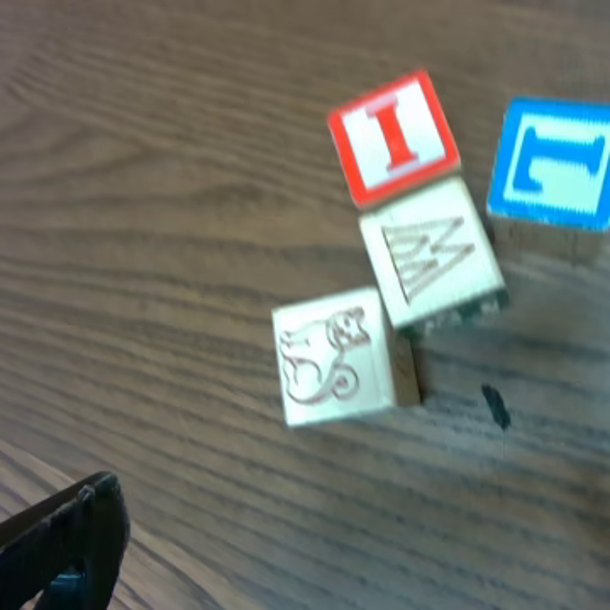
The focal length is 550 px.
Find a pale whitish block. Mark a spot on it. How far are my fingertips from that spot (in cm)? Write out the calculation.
Where the fingertips would meet: at (387, 504), depth ~ 9.5 cm
Pale whitish block: at (346, 366), depth ~ 13.8 cm
Ahead = object depth - fingertip depth = 13.8 - 9.5 = 4.3 cm
Right of the fingertips ~ -1.0 cm
Down from the fingertips ~ -1.9 cm
Straight-line distance = sqrt(ahead**2 + right**2 + down**2) = sqrt(4.3**2 + (-1.0)**2 + (-1.9)**2) = 4.8 cm
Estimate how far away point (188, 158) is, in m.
0.20
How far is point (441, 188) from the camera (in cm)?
13.9
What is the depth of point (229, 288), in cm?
18.6
